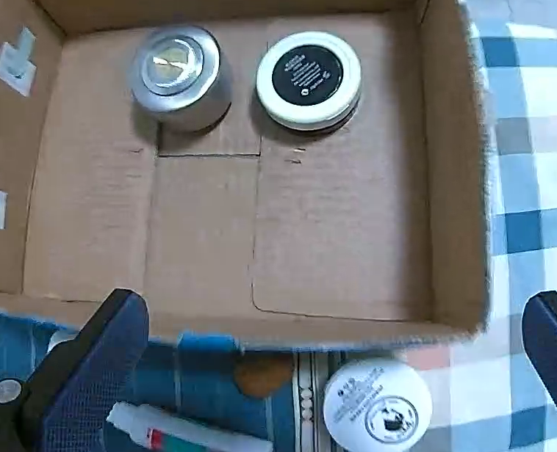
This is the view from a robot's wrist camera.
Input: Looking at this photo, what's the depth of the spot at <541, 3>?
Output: Estimated at 102.3 centimetres.
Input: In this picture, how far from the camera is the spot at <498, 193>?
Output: That's 29.1 centimetres.
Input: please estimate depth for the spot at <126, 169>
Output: Its depth is about 33.2 centimetres.
